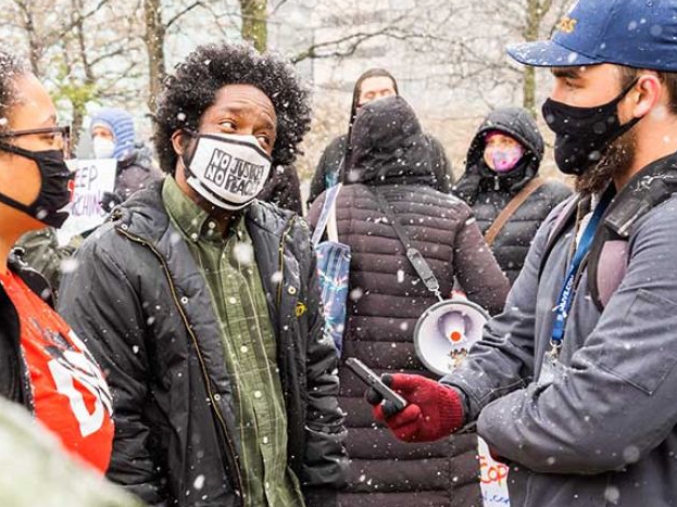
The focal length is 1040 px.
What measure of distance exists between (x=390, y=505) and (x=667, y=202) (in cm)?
231

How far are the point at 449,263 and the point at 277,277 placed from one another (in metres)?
1.61

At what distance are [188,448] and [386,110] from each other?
214 cm

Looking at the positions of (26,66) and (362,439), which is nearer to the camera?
(26,66)

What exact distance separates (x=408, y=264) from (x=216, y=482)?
1855 mm

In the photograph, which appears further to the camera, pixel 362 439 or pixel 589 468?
pixel 362 439

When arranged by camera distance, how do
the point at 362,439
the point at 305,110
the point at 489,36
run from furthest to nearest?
the point at 489,36, the point at 362,439, the point at 305,110

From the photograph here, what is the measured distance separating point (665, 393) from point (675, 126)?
0.67 m

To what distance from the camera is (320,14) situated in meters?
17.8

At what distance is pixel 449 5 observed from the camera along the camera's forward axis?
55.1ft

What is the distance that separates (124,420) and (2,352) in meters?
0.76

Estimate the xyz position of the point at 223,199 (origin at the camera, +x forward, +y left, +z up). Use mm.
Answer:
(2855, 319, 149)

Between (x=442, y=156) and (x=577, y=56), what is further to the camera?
(x=442, y=156)

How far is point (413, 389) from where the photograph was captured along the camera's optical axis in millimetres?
2734

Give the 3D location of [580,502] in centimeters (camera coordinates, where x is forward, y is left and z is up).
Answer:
(221, -51, -53)

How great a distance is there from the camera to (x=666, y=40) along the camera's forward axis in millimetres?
2383

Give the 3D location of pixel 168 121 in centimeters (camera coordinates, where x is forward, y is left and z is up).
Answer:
(309, 51, 39)

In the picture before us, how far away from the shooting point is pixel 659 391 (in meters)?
2.07

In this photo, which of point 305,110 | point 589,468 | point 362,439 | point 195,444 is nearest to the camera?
point 589,468

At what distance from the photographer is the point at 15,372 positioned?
1.92 m

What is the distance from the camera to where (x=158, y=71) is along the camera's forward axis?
10.4 m

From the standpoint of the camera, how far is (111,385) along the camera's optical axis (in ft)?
8.56

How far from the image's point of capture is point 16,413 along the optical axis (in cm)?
63
